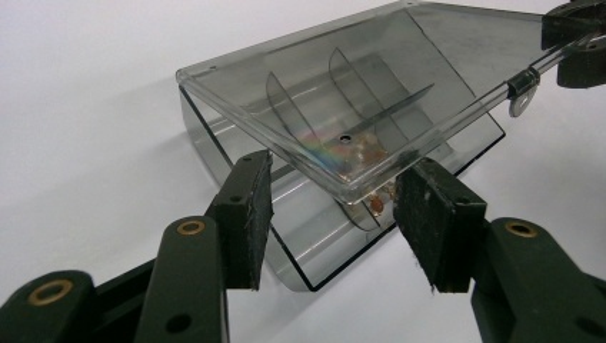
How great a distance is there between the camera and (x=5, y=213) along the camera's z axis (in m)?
0.15

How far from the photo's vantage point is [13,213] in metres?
0.15

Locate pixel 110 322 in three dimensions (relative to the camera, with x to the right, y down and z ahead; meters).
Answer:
(-0.038, 0.030, 0.061)

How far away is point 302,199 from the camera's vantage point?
0.20m

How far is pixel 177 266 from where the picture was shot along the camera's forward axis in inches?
2.40

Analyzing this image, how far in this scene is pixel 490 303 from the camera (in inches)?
2.66

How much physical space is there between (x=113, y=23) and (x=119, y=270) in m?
0.17

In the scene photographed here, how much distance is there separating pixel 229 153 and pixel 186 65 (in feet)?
0.24

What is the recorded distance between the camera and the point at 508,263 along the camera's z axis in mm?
61

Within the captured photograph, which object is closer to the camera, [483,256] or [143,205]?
[483,256]

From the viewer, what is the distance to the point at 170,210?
6.96 inches

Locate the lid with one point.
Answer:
(336,107)

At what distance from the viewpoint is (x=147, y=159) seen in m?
0.18

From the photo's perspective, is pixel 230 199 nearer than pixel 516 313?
No

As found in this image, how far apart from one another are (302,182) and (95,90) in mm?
141

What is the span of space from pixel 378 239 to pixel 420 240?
0.07m

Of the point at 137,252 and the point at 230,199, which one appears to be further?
the point at 137,252

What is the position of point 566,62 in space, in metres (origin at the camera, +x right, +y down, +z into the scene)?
(0.134, -0.056, 0.157)
